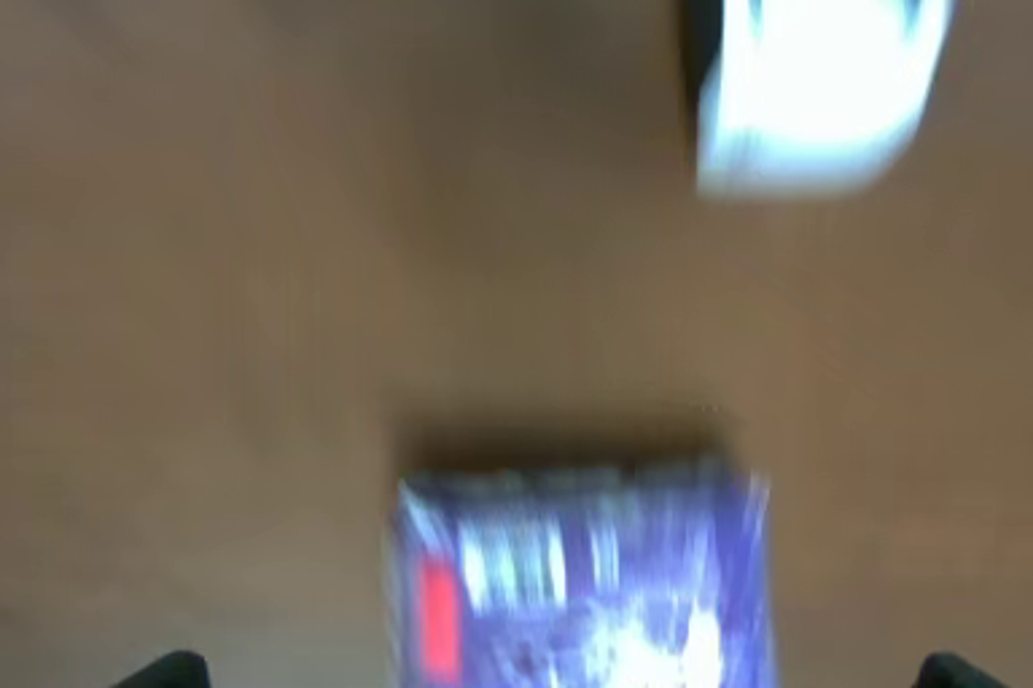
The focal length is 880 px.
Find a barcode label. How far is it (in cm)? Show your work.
Position in the image: (509, 552)
Opposite edges: (461, 567), (563, 561)
Span in the image = √((563 - 461)² + (567 - 561)²) = 102 px
Physical span ≈ 3.4 cm
Depth = focal length × physical span / span in the image = 880 × 3.4 / 102 = 29.3 cm
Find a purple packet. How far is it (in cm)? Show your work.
Position in the image: (582, 579)
Opposite edges: (402, 679), (773, 661)
Span in the image = √((773 - 402)² + (679 - 661)²) = 371 px
Physical span ≈ 12.7 cm
Depth = focal length × physical span / span in the image = 880 × 12.7 / 371 = 30.1 cm
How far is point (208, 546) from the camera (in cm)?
32.8
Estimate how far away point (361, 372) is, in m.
0.342
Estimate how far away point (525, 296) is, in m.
0.355
